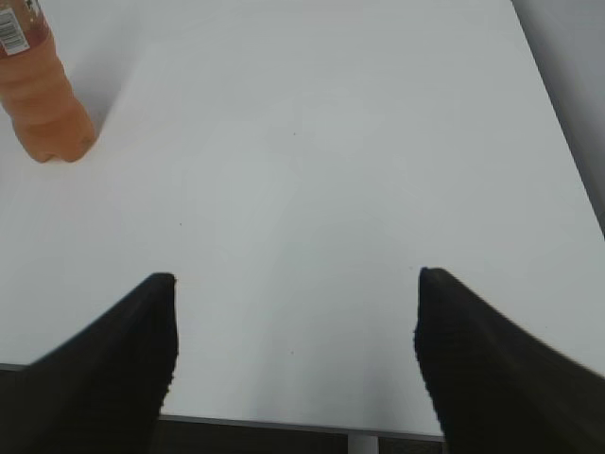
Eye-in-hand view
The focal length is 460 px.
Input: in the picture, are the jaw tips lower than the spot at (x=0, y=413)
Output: No.
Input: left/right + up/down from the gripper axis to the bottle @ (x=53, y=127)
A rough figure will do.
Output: Left 20 centimeters, down 3 centimeters.
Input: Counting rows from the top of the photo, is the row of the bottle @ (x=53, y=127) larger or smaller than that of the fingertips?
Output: Smaller.
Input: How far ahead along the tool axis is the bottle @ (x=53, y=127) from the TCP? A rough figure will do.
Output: 30 centimeters.
